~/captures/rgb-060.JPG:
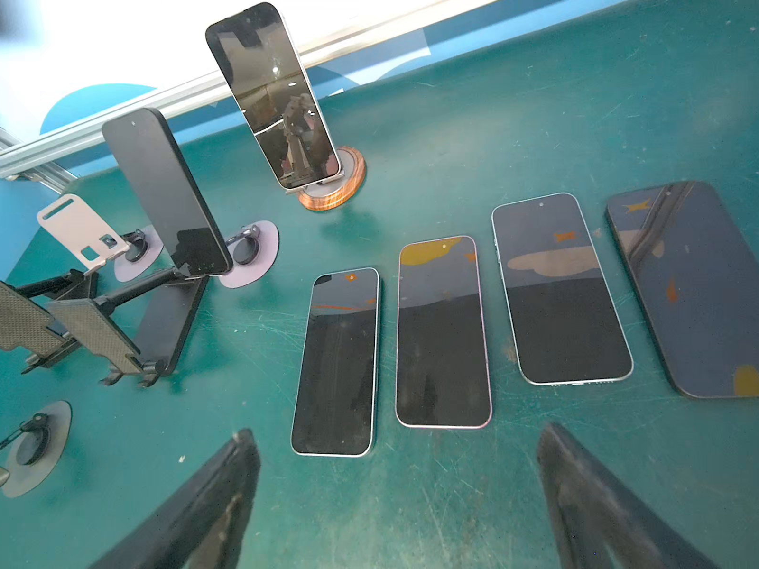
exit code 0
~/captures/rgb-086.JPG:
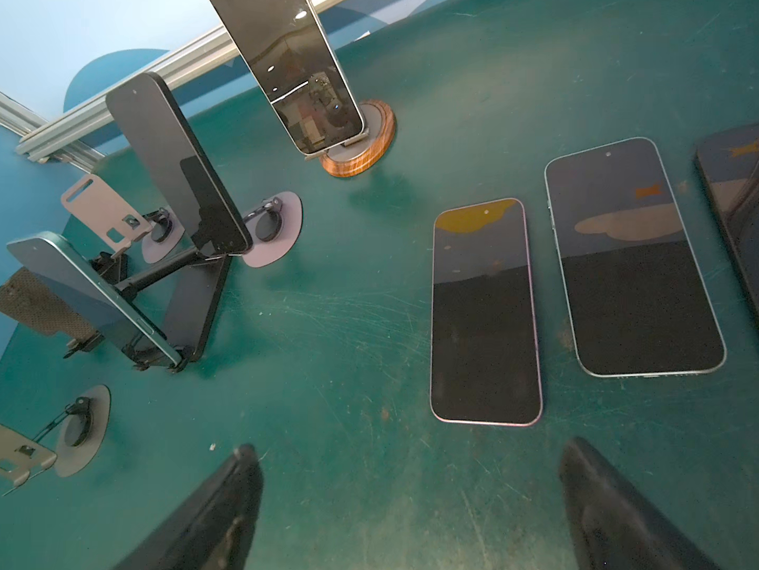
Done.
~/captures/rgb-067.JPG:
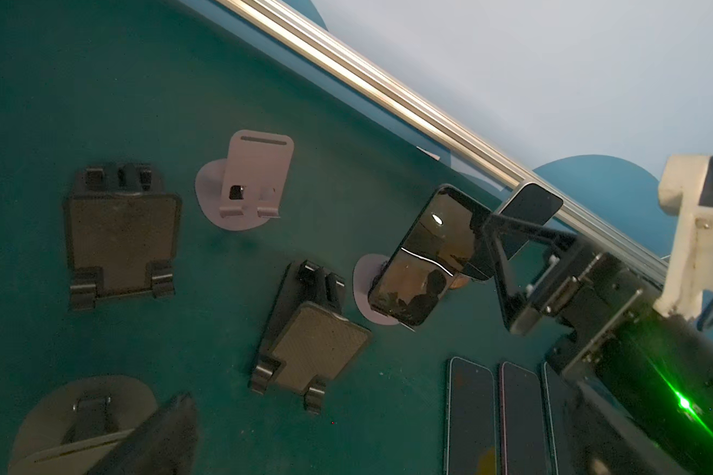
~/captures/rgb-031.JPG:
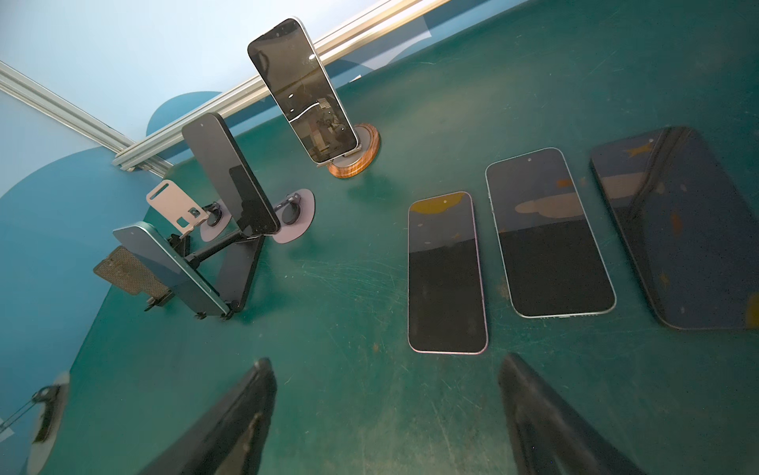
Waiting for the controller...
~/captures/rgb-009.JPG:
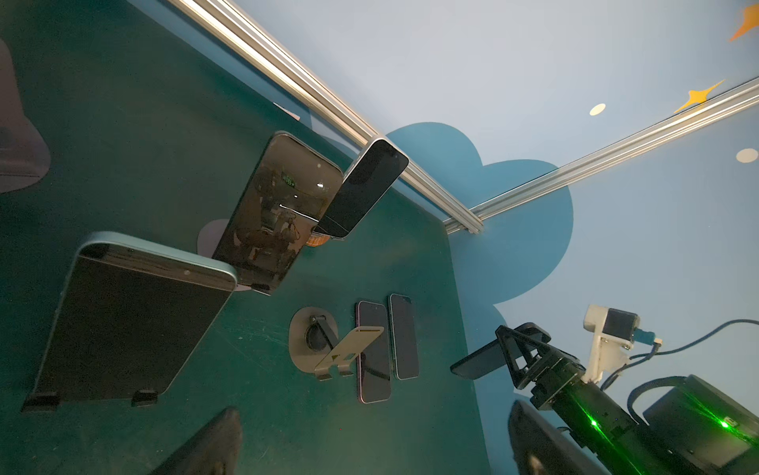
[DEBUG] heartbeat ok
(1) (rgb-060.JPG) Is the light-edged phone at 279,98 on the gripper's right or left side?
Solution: left
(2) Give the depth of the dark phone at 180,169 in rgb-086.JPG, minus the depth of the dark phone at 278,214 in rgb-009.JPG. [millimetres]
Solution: 68 mm
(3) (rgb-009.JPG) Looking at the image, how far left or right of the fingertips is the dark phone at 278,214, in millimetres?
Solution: 80 mm to the left
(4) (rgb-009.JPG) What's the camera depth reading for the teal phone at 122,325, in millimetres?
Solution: 153 mm
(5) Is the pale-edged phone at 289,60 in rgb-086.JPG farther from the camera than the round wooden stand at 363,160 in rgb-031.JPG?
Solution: nope
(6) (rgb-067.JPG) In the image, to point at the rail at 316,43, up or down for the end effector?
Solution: up
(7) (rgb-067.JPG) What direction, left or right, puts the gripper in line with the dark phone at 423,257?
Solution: right
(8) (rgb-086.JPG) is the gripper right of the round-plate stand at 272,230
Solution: yep
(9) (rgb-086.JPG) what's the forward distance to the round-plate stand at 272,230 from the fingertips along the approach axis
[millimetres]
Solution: 287 mm
